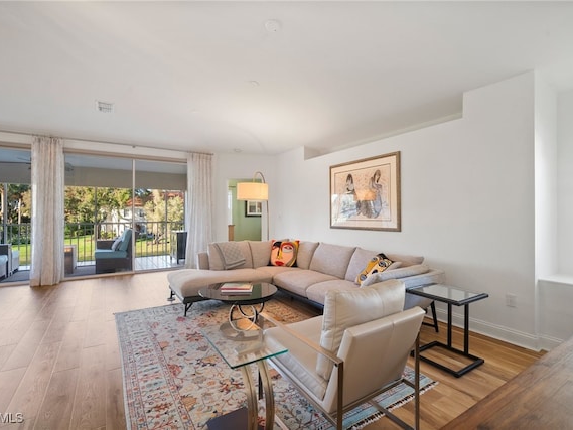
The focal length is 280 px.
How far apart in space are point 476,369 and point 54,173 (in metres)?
6.48

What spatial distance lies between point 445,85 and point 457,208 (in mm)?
1367

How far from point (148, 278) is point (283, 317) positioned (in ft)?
10.6

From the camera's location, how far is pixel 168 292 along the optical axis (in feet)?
14.4

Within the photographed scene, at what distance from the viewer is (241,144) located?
220 inches

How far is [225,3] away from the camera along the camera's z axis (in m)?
1.85

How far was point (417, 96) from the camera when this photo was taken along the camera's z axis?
3322 millimetres

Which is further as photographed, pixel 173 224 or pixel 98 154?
pixel 173 224

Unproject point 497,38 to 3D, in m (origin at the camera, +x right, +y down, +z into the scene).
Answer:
(1.67, -1.40, 2.27)

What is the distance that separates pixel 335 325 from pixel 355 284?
2.07 m

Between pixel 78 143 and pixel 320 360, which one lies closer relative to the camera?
pixel 320 360

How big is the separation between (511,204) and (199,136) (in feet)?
14.9

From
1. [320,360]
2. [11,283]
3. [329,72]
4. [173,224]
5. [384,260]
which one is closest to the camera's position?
[320,360]

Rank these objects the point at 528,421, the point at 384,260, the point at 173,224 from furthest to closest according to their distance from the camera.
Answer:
the point at 173,224 > the point at 384,260 > the point at 528,421

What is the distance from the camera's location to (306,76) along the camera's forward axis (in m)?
2.84

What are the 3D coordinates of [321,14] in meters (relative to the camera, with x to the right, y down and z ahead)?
(0.24, -1.41, 1.97)

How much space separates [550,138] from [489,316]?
196 cm

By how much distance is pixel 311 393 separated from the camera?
1497 mm

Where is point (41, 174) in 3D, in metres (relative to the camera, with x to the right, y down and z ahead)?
(-4.26, -0.70, 4.66)

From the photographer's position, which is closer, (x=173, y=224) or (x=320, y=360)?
(x=320, y=360)

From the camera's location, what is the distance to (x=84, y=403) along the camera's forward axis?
180 centimetres

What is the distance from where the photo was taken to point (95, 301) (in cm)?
388

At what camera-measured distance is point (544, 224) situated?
2.87m
